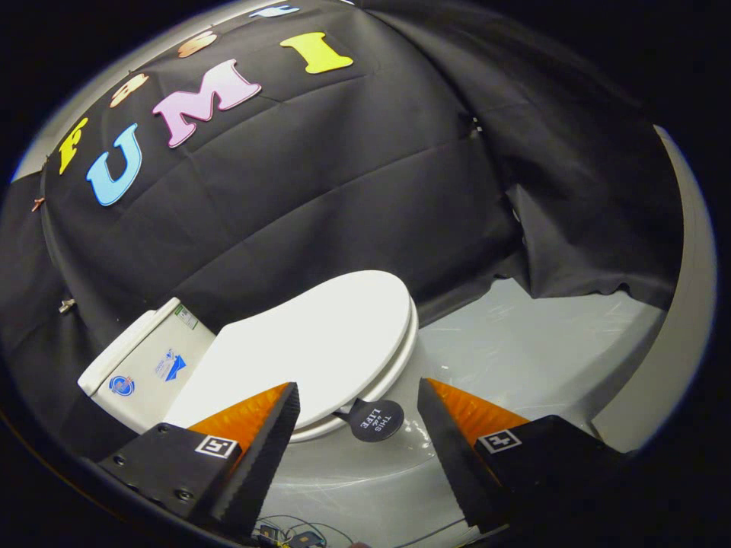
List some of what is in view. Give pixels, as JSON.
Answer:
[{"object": "white tank", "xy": [142, 365]}]

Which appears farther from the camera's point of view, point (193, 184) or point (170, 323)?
point (193, 184)

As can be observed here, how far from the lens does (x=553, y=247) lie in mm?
648

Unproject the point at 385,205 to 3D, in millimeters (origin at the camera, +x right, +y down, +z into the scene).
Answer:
(59, -228, 695)

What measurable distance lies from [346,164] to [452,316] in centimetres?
60.9

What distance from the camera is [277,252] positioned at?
682 mm

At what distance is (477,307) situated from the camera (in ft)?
2.371

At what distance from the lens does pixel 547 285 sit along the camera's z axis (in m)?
0.624

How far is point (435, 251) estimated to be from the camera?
0.768m

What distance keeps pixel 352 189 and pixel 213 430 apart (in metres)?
0.689

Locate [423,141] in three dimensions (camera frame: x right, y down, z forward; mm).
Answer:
(180, -467, 648)

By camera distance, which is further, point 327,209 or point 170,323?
point 327,209

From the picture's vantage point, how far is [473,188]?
72.4 centimetres

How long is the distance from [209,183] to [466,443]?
80.3cm

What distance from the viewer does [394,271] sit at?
30.04 inches

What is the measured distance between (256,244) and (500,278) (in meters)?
0.815

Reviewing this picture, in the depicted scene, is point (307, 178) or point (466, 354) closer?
point (466, 354)

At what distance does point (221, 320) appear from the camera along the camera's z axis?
2.321 ft
